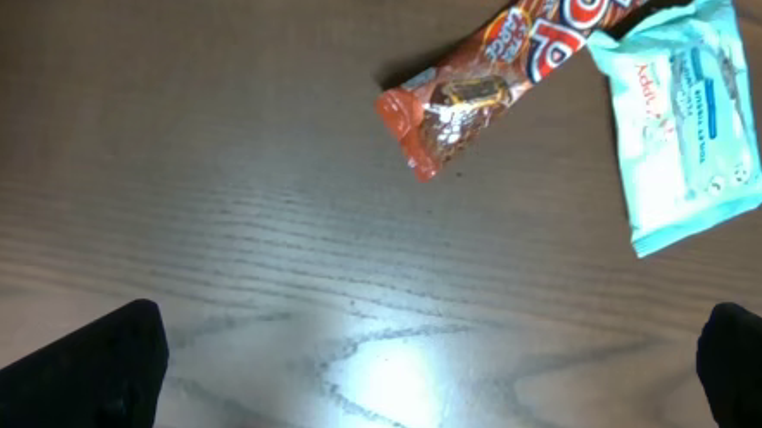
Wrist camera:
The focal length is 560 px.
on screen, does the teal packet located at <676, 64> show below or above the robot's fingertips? Above.
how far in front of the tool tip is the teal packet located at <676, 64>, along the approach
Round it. 20 cm.
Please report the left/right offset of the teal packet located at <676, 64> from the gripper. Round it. Right by 12 cm.
